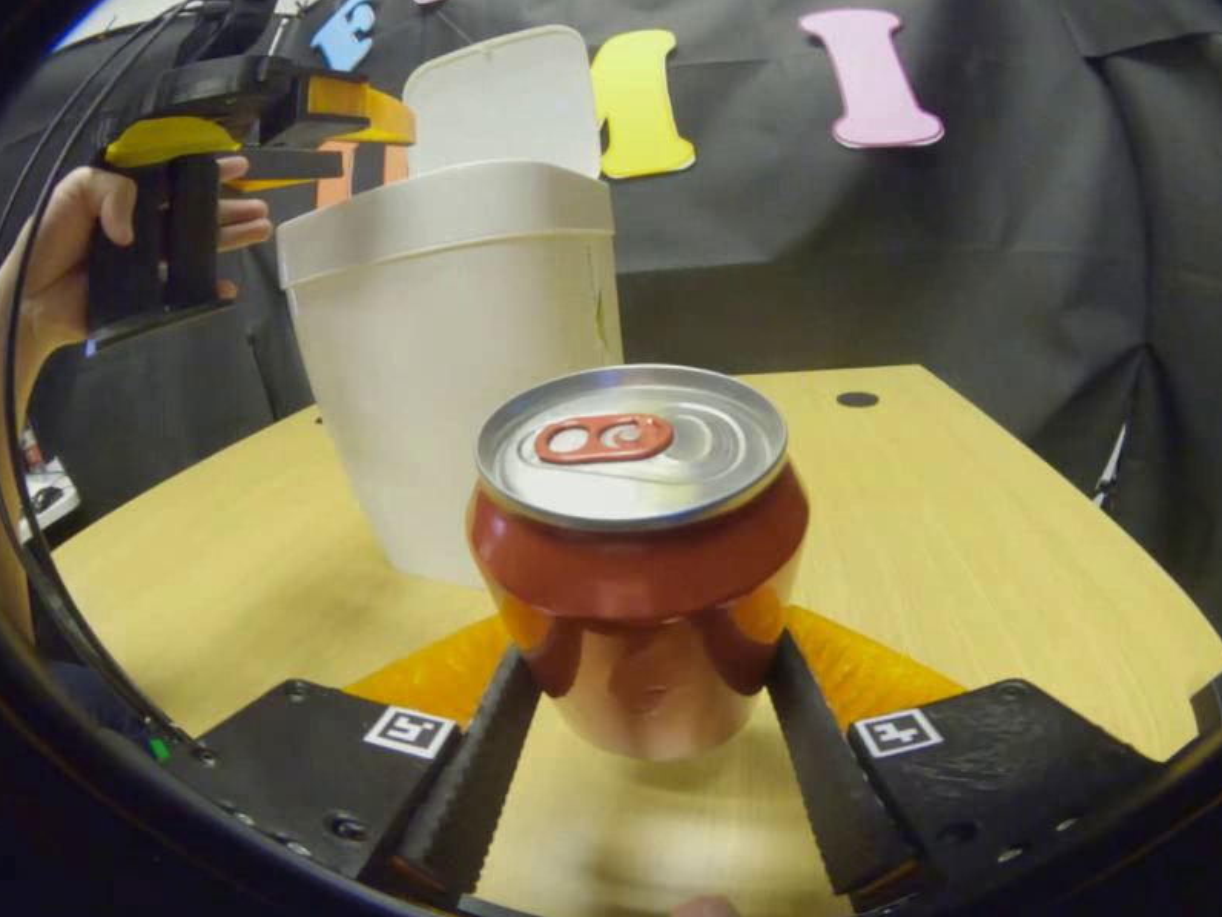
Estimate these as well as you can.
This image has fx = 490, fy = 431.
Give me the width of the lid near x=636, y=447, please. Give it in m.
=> 0.05
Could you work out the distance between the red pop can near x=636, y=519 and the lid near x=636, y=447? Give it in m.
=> 0.02
